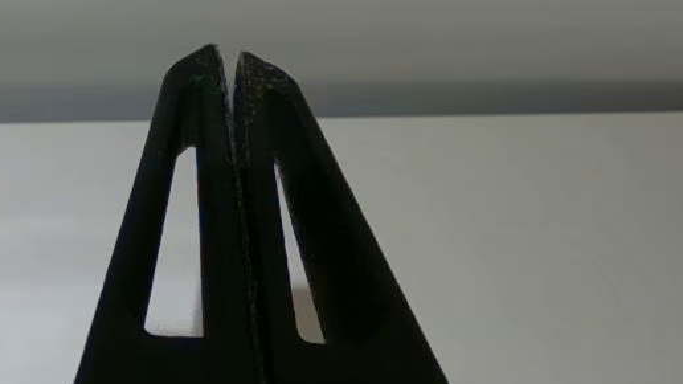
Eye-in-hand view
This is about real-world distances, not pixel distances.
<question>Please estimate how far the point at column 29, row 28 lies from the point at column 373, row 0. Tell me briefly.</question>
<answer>About 0.125 metres.</answer>
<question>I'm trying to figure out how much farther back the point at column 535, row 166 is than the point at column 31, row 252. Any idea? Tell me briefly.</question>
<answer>That's about 0.091 metres.</answer>
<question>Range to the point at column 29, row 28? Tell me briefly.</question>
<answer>About 0.280 metres.</answer>
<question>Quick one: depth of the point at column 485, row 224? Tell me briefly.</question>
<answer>About 0.327 metres from the camera.</answer>
